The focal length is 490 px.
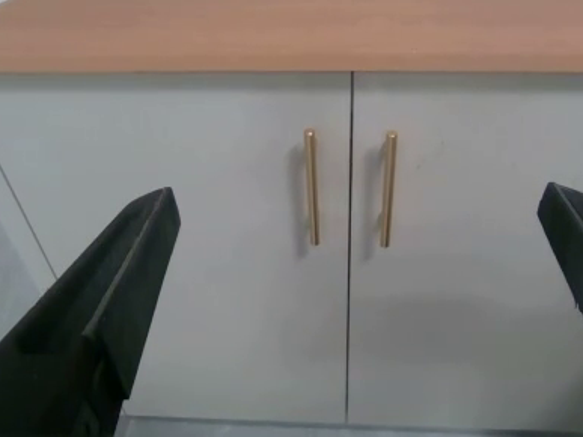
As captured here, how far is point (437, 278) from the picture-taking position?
63.2 cm

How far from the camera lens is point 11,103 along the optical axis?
0.528 meters

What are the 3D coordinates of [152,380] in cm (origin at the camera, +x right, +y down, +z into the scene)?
(-23.5, 27.7, 85.3)

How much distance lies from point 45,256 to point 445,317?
1.804 ft

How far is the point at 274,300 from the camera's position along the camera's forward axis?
69.1 cm

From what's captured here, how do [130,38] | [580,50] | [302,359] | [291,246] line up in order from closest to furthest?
[580,50]
[130,38]
[291,246]
[302,359]

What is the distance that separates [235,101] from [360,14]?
18.0 centimetres

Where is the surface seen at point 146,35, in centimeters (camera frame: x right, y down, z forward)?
(-14.6, -18.6, 51.2)

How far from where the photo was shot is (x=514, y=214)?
0.553 meters

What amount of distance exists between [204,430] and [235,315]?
425 mm

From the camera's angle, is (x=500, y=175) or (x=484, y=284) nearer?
(x=500, y=175)

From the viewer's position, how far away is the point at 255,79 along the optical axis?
0.479 metres

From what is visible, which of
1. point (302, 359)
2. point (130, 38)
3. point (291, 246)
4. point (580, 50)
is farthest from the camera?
point (302, 359)

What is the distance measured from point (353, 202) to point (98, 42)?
0.311m

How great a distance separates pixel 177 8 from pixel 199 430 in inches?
31.54

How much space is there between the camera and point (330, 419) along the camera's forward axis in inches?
35.34

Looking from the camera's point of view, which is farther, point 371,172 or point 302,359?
point 302,359

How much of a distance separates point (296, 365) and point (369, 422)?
22.0cm

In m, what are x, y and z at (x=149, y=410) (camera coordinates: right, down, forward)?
(-0.259, 0.355, 0.921)

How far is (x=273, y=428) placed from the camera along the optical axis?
1001 millimetres

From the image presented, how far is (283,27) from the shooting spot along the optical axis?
513 mm

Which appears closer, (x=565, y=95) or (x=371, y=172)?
(x=565, y=95)

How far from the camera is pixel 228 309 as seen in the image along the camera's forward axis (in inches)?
28.05
